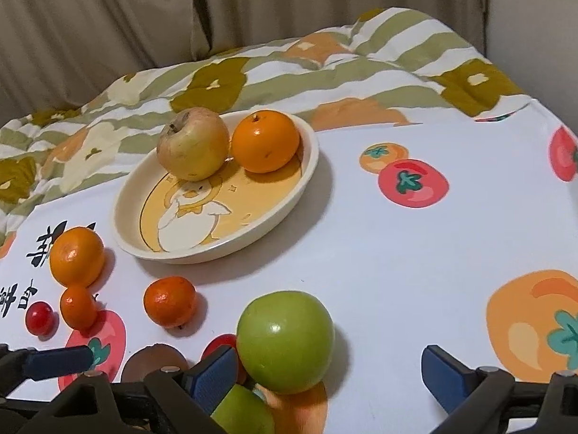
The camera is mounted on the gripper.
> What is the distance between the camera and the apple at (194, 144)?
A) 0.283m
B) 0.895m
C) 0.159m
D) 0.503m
A
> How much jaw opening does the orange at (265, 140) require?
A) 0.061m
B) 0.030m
A
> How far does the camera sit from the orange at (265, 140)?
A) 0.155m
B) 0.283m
B
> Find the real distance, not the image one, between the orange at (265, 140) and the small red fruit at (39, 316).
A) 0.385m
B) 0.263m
B
